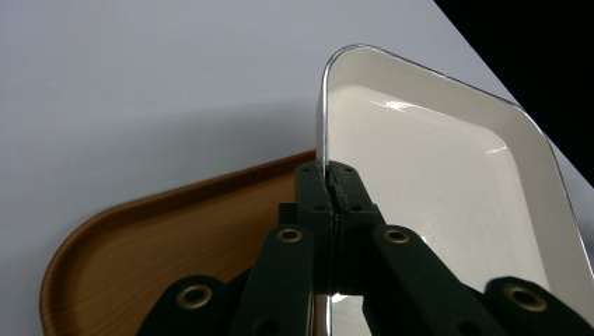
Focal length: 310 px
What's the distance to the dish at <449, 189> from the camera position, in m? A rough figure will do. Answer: 0.16m.
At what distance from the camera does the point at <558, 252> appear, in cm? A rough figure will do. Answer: 16cm.
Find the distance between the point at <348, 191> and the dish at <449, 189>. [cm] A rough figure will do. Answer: 10cm.
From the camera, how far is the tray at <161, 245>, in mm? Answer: 147mm.
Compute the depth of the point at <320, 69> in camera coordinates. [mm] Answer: 281mm.
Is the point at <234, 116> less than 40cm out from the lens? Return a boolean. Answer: True
